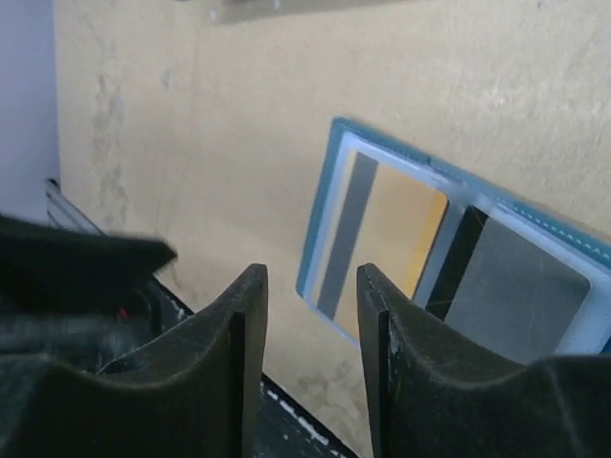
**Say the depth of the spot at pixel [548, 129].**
Around 0.163 m.

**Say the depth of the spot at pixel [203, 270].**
Around 0.375 m.

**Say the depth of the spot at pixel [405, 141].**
Around 0.211 m.

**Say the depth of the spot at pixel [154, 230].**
Around 0.441 m.

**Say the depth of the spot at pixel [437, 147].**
Around 0.199 m.

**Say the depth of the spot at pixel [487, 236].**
Around 0.177 m.

